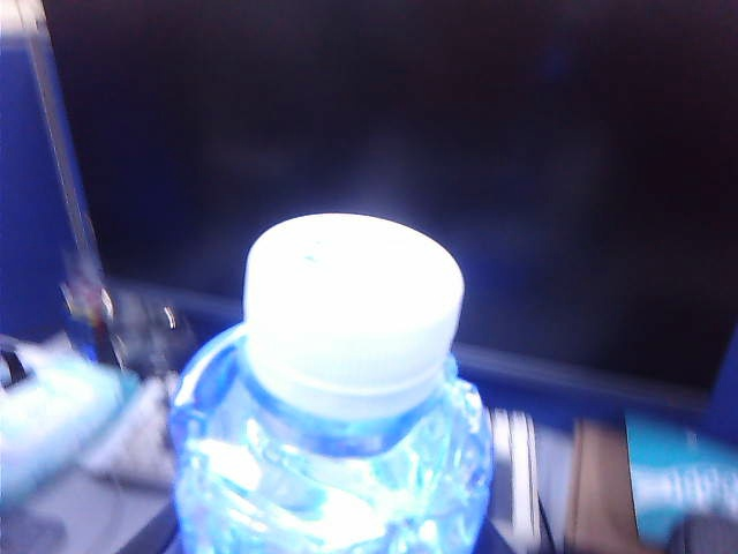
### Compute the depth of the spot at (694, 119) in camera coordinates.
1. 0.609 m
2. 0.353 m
2

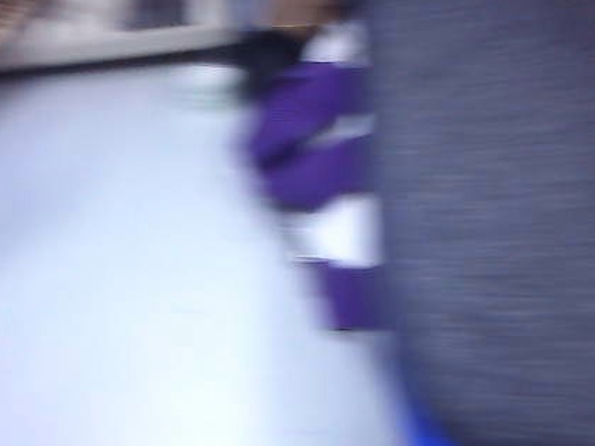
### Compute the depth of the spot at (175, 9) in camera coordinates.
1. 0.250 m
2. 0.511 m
2

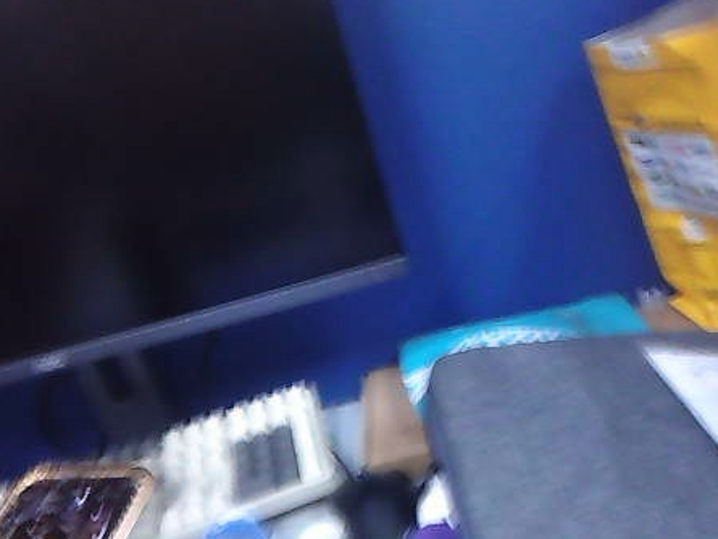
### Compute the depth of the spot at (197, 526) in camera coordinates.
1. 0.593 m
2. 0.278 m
1

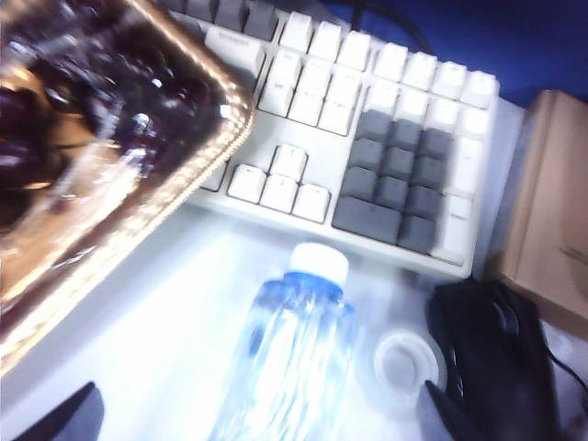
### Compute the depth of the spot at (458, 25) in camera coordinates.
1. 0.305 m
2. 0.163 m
1

